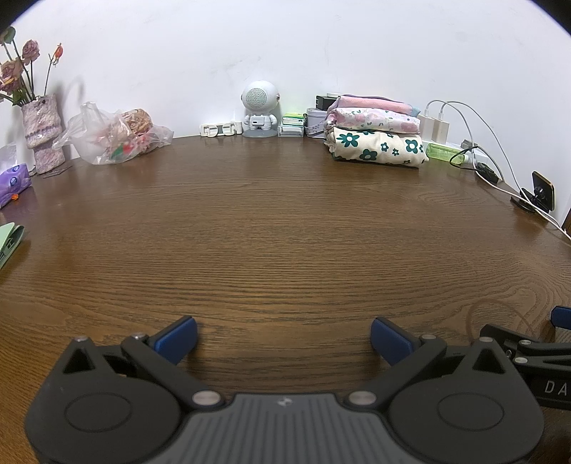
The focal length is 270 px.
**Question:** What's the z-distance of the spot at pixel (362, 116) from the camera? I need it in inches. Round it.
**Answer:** ~14 inches

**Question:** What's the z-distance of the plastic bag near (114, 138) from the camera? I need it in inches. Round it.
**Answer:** ~17 inches

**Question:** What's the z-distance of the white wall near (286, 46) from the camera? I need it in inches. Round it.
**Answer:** ~19 inches

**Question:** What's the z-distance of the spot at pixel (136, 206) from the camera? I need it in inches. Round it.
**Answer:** ~12 inches

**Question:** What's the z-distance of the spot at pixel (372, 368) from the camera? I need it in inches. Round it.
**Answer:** ~5 inches

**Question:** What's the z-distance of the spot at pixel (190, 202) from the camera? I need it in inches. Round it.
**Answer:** ~12 inches

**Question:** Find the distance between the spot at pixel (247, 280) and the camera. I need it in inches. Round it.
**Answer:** ~8 inches

